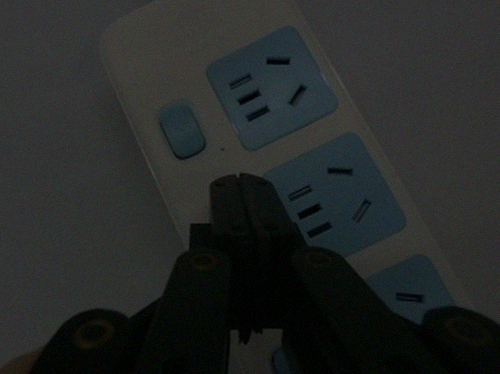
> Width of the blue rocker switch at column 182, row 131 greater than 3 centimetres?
No
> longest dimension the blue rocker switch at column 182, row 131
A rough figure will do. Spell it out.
Two centimetres
